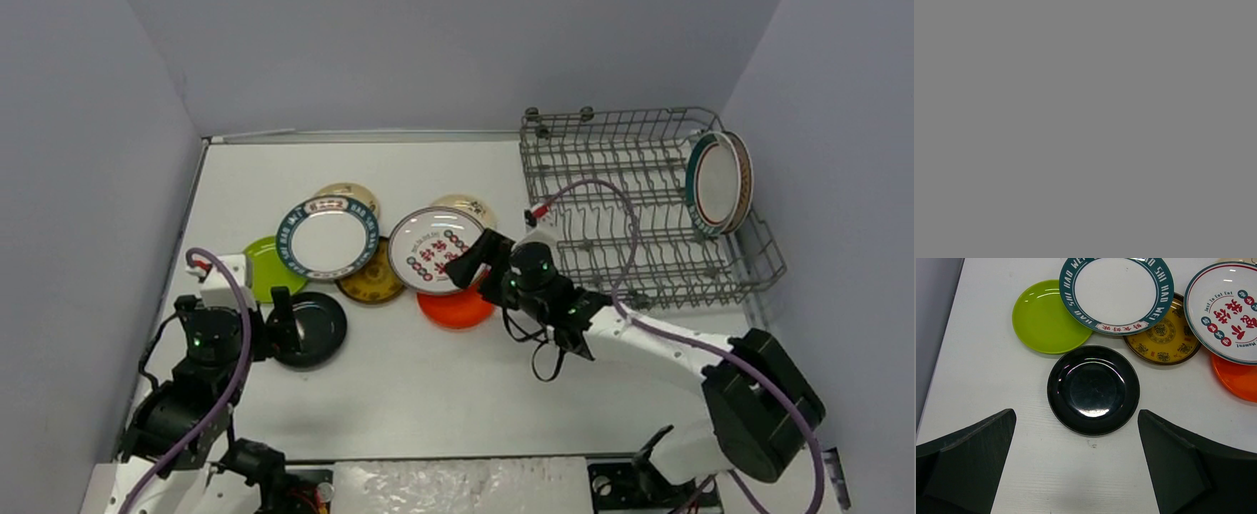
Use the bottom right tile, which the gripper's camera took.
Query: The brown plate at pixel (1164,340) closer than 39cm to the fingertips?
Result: yes
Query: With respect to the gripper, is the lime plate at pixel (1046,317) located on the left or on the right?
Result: left
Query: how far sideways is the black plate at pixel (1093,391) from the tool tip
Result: right: 0.7in
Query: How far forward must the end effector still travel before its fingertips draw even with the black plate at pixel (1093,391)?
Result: approximately 5.4in
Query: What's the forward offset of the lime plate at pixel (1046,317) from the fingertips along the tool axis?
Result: approximately 10.4in
